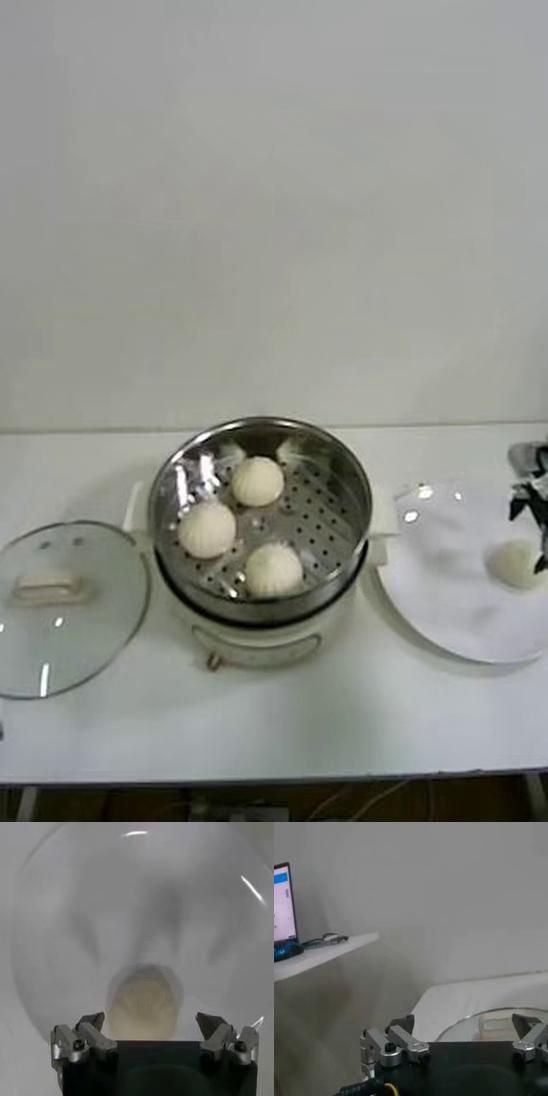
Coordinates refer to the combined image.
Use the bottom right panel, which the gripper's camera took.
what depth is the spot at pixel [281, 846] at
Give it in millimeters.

Approx. 857mm

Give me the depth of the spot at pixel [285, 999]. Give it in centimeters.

Approx. 104cm

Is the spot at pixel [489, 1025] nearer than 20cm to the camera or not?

No

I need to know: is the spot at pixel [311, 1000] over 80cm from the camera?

Yes

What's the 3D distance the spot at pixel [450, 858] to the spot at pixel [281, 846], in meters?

Approx. 0.55m

